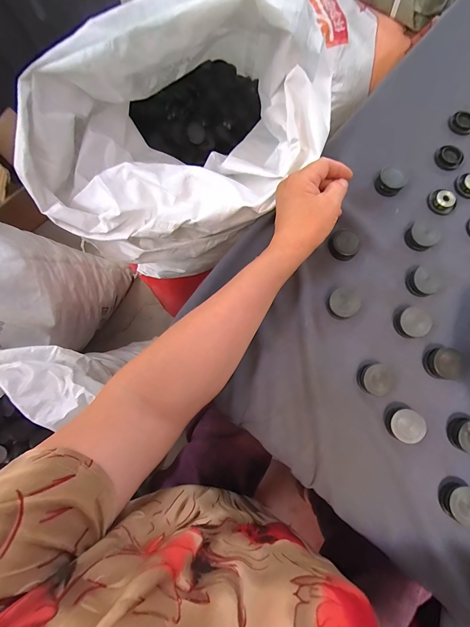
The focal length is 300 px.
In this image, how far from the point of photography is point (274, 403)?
319 mm

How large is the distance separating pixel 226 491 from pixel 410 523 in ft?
0.646

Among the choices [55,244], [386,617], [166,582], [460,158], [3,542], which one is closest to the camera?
[3,542]

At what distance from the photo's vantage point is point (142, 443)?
0.852 ft

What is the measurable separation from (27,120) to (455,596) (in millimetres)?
669

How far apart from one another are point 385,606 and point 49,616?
366 mm

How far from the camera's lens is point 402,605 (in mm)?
330

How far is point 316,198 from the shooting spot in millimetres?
299

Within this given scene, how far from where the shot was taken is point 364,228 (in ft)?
1.188

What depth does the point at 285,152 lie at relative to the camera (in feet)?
1.184

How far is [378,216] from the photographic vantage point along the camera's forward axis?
366mm

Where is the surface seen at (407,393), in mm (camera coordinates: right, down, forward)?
(186, 87, 320)

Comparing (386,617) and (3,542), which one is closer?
(3,542)

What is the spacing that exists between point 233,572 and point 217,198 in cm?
36.6

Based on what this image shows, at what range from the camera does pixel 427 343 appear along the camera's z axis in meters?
0.331

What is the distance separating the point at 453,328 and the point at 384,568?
0.299 meters

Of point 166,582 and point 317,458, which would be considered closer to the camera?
point 166,582

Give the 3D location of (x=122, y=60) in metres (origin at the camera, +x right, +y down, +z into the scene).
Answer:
(-0.122, -0.275, 0.322)

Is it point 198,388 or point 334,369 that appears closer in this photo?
point 198,388

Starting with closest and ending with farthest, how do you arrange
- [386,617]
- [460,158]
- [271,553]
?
[271,553]
[386,617]
[460,158]

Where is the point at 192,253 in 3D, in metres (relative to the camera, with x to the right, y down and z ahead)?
(-0.067, -0.094, 0.467)

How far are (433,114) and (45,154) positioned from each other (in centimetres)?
51.7

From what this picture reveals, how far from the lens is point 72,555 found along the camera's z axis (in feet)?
0.603
